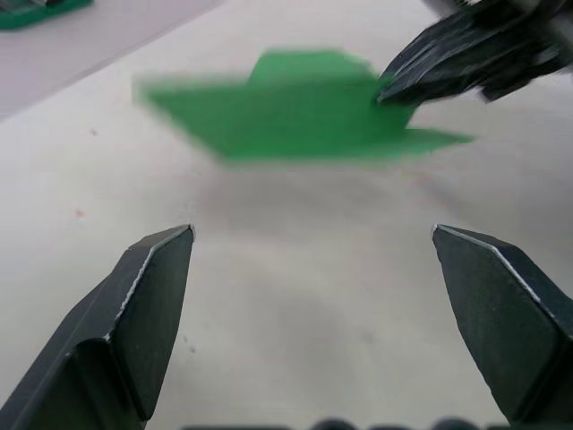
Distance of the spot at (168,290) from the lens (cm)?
8.0 centimeters, roughly.
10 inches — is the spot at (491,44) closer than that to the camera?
yes
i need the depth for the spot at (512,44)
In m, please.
Approximately 0.152 meters.
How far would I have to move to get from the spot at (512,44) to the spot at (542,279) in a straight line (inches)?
About 5.1 inches apart.
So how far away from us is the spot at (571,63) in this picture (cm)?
15.4 centimeters from the camera.
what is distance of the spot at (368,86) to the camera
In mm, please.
Depth: 163 millimeters.
